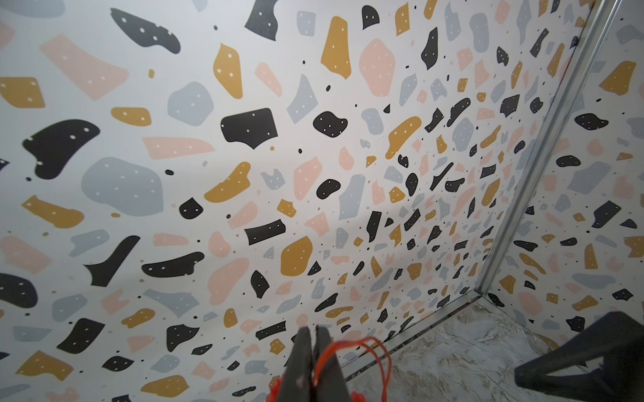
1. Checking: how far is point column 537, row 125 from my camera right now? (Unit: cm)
53.9 cm
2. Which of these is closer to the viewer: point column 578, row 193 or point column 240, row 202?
Point column 240, row 202
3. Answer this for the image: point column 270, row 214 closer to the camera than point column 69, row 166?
No
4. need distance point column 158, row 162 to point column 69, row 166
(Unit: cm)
6.1 cm
